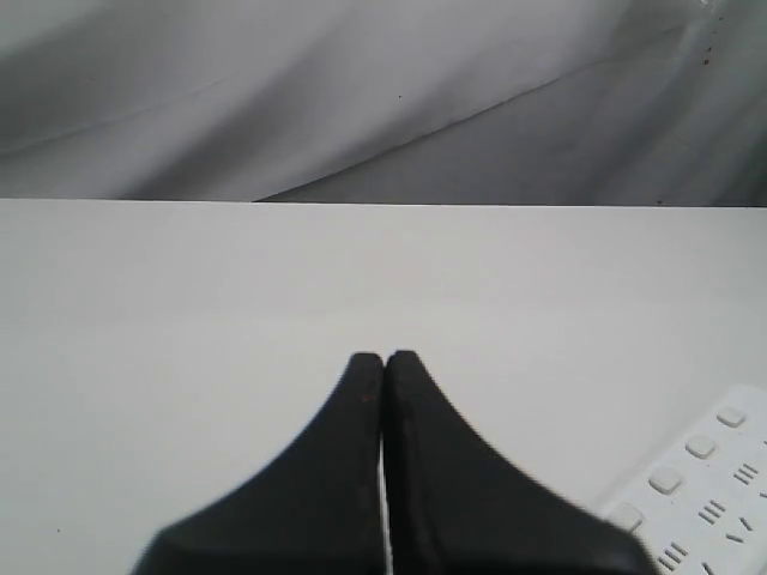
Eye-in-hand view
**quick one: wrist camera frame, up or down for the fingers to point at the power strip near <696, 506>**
Down.

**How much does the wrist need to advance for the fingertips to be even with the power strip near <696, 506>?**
0.141 meters.

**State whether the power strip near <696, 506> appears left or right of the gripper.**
Right.

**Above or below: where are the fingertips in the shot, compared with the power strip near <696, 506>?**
Above.

